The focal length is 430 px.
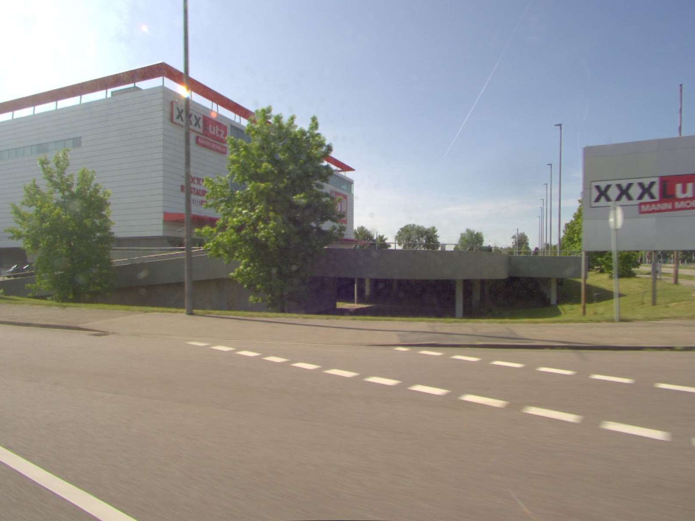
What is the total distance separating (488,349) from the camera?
26.8 ft

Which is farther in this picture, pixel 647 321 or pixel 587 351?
pixel 647 321

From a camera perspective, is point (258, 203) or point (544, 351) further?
point (258, 203)

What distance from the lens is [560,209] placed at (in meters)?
42.0

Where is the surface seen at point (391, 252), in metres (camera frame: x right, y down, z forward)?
(1.93, -0.32, 18.92)

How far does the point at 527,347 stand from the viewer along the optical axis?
8.20 metres

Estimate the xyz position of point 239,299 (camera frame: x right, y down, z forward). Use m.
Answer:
(-5.73, 2.00, 22.48)

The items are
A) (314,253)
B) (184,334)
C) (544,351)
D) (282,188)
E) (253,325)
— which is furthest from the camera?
(314,253)

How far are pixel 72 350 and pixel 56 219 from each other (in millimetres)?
16725

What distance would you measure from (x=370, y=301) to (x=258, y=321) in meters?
21.5

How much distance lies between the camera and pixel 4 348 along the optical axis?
7.86 meters

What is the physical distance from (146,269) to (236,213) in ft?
32.7

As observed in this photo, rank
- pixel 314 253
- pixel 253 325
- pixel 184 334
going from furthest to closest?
pixel 314 253 → pixel 253 325 → pixel 184 334

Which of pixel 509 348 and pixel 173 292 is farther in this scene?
pixel 173 292

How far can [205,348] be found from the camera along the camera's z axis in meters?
8.13

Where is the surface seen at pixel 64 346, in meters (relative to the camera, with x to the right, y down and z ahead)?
(-5.50, 1.61, 8.14)

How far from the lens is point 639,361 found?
7.19 m

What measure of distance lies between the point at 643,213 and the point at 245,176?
1571cm

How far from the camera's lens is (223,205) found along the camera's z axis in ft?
59.3

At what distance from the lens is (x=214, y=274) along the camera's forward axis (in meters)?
22.2

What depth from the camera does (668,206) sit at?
55.3ft

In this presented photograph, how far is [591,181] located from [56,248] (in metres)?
25.5

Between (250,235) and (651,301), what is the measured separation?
58.9ft
